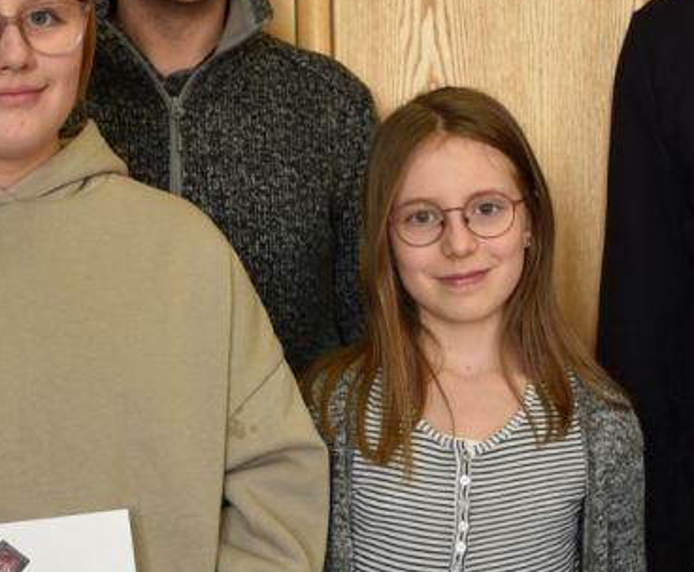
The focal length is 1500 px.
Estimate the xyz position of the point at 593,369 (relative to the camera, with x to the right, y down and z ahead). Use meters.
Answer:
(0.33, 0.11, 2.00)

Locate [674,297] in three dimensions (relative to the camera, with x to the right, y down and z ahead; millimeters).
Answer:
(513, 18, 2331)

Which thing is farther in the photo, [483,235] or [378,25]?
[378,25]

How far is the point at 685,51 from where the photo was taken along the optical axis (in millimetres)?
2327

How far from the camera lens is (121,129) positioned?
2312 mm

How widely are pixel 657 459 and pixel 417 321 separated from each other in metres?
0.53

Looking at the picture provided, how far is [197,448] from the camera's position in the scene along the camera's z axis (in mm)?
1711

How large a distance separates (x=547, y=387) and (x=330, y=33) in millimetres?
942

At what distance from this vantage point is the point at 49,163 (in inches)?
68.9

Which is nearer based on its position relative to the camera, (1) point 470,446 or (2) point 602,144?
(1) point 470,446

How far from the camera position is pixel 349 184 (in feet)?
7.80

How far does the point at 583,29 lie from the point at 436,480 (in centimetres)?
106

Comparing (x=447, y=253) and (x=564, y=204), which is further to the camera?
(x=564, y=204)

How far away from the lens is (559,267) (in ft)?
8.64

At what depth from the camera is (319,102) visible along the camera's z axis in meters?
2.38

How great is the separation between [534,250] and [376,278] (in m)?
0.22

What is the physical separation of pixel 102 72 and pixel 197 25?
6.4 inches

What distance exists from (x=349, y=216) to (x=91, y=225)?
696 millimetres

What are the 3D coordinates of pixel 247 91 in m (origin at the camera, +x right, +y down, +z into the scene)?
(-0.15, -0.30, 2.35)

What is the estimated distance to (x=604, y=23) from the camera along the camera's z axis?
262 centimetres

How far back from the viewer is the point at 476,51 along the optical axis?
263cm
